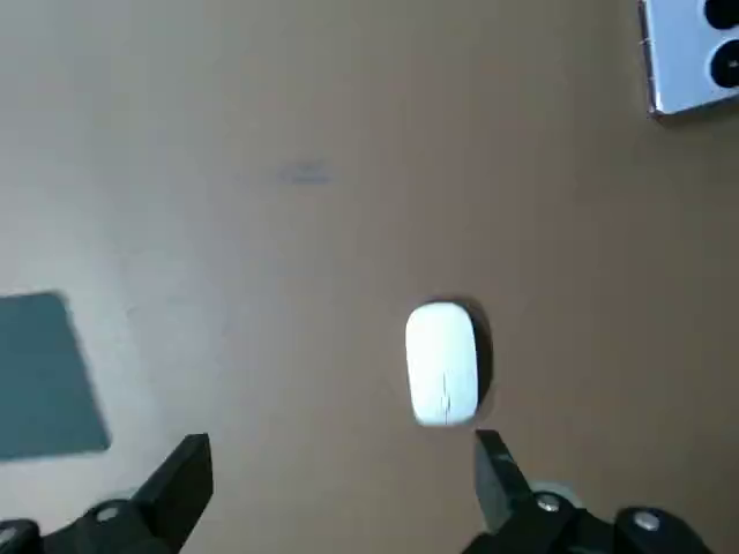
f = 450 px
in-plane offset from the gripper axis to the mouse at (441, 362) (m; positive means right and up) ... +0.068, -0.043
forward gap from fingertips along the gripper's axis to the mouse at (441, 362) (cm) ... 22.3
